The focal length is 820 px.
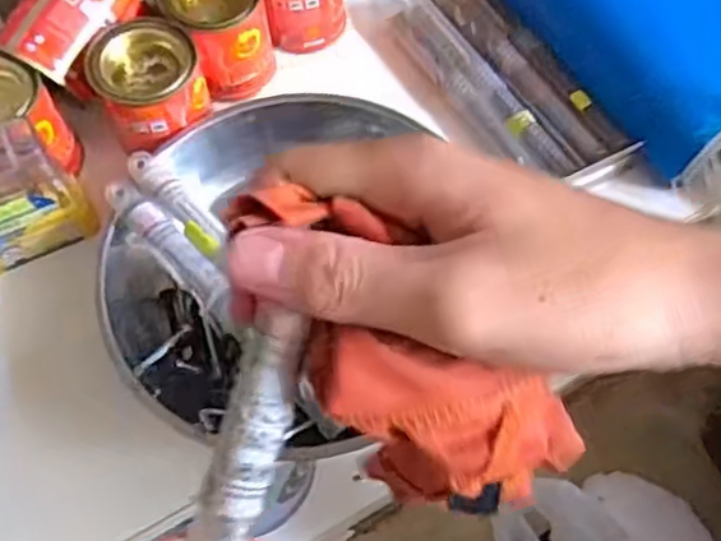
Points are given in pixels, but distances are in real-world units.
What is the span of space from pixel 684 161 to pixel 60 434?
0.381 meters

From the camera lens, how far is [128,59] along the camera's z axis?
1.498 feet

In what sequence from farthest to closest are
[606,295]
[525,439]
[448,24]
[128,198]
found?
[448,24]
[128,198]
[525,439]
[606,295]

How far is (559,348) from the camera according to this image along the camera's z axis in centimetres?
20.5

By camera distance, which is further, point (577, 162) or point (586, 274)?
point (577, 162)

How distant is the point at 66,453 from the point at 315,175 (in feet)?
1.024

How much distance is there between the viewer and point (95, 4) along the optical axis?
46.3cm

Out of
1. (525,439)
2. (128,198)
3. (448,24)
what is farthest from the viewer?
(448,24)

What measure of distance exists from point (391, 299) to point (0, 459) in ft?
1.100

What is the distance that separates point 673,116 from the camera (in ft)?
1.495

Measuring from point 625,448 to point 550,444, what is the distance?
1.867 ft

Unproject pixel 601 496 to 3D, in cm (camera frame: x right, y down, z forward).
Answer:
(21.7, 20.3, 71.6)

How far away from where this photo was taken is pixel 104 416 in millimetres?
488

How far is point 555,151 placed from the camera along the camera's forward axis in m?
0.471

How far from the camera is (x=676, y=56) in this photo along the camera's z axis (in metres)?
0.458

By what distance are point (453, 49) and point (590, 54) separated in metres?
0.086

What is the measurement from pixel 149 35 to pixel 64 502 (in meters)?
0.255

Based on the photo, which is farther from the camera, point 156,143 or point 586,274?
point 156,143

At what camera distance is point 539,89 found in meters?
0.496

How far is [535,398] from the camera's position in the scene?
0.796 ft

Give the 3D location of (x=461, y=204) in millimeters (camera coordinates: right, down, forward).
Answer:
(27, -17, 210)

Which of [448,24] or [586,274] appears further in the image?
[448,24]

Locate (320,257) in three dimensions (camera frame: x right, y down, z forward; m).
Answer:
(-0.009, -0.004, 0.213)
